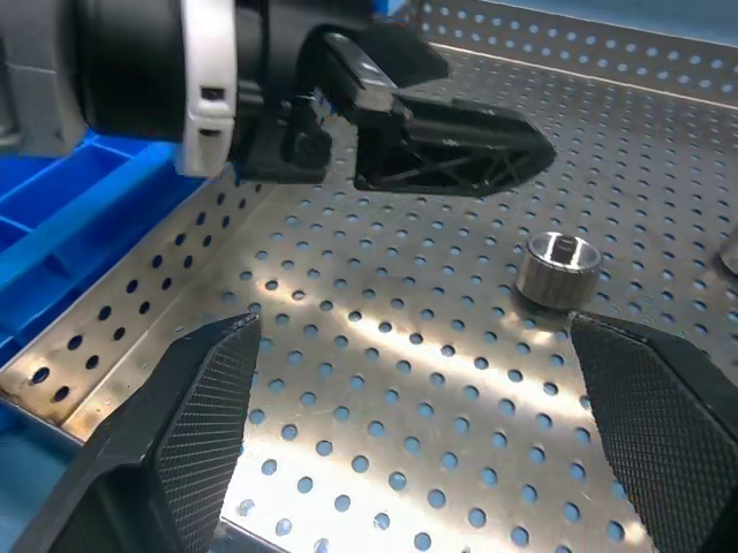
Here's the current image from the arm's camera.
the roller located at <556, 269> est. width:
0.035m
